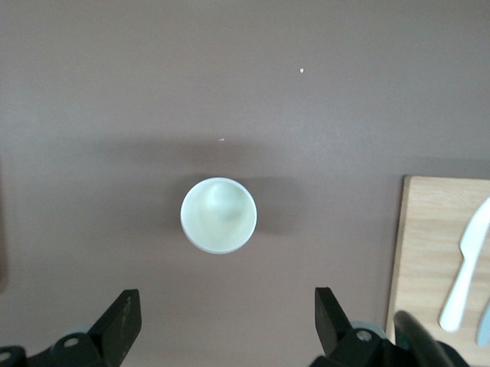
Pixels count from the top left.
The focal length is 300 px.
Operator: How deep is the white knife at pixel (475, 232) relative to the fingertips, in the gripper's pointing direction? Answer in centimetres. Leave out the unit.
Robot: 18.1
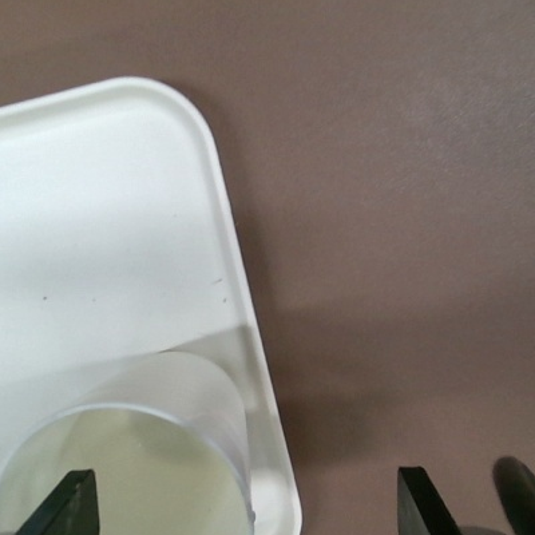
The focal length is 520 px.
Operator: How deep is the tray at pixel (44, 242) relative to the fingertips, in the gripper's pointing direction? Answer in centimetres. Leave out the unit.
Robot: 6.1
